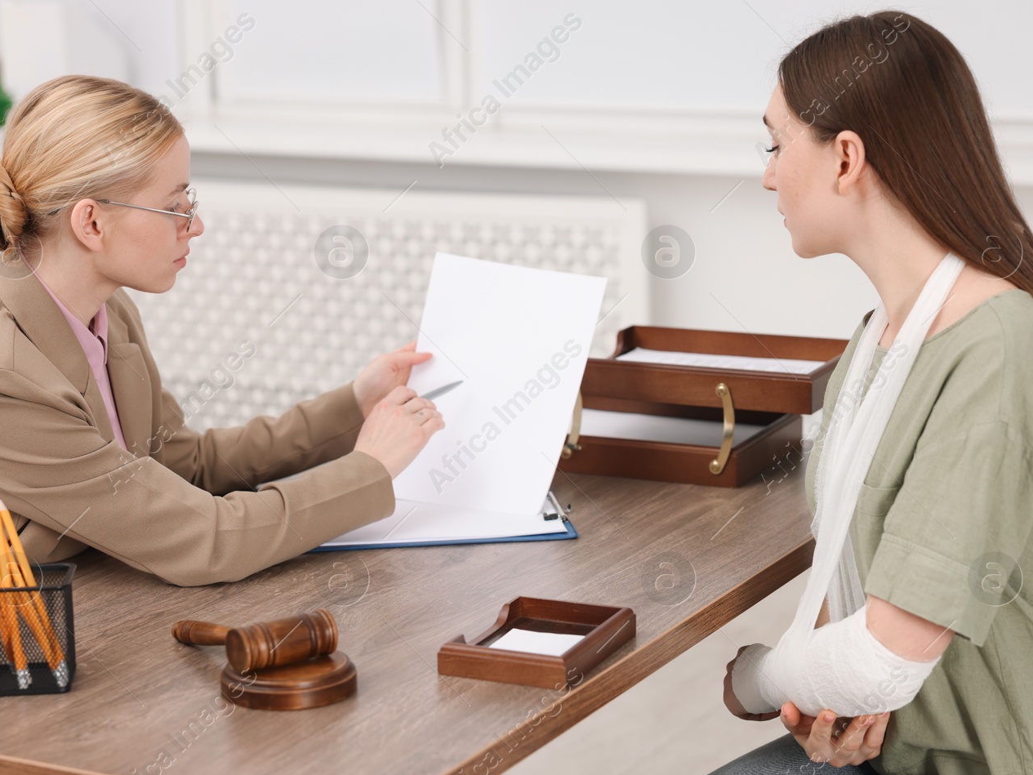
> What's the overall length of the wooden letter tray at (699,401) in cm?
30
> Depth-wise, the clipboard at (514,535) or the black mesh pencil holder at (30,634): which comes first?
black mesh pencil holder
> The clipboard at (514,535) — real length in cm?
28
